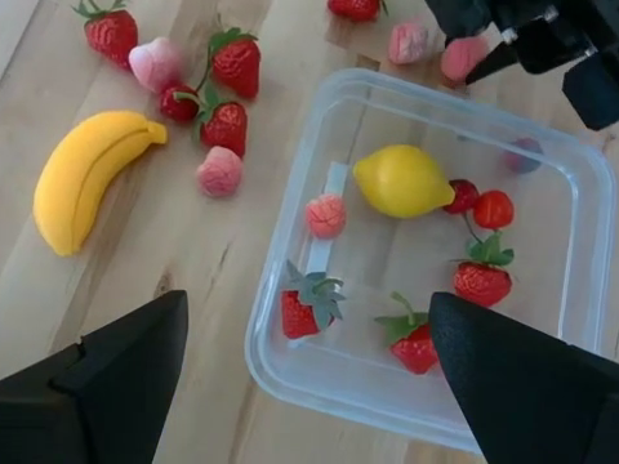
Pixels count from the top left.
The vertical direction in the picture that takes the banana at (x=87, y=179) to the tub at (x=580, y=279) is down.
For the banana at (x=87, y=179) to get to the tub at (x=580, y=279), it must be dragged across the image to the right.
The tub at (x=580, y=279) is offset from the lemon at (x=404, y=181), in the camera's directions, by 135 millimetres right, 61 millimetres down and 44 millimetres forward.
